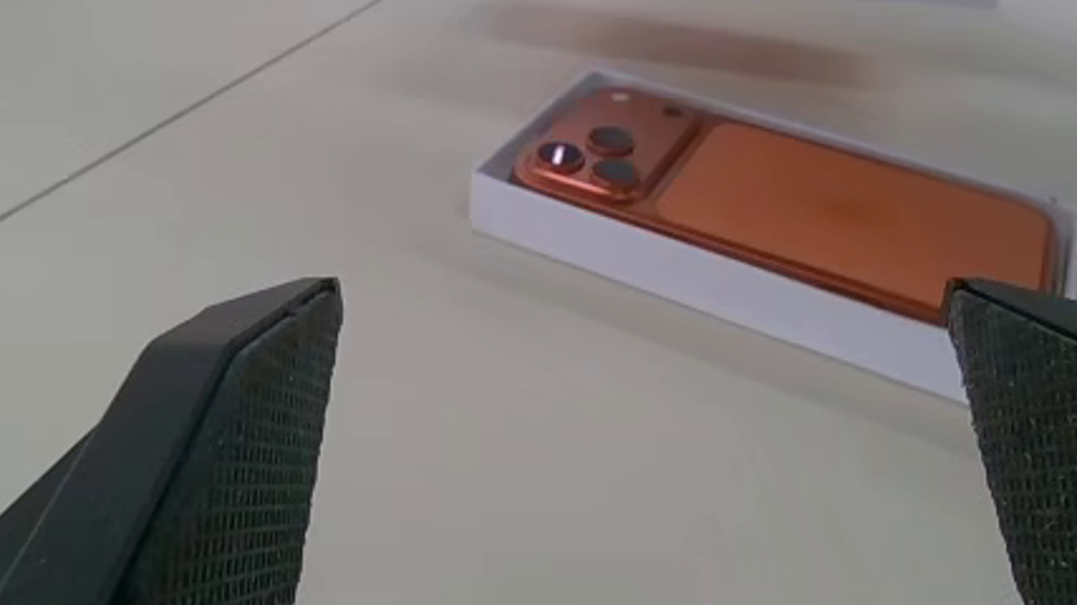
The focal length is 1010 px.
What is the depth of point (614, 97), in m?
0.35
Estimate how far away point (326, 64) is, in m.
0.41
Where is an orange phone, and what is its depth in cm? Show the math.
Position in the image: (858, 225)
Endpoints: (534, 136), (1056, 283)
Size in the image = √((1056 − 534)² + (283 − 136)²) = 542 px
True size ≈ 16.2 cm
Depth = focal length × true size ÷ size in the image = 1010 × 16.2 ÷ 542 = 30.2 cm
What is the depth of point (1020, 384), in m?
0.09
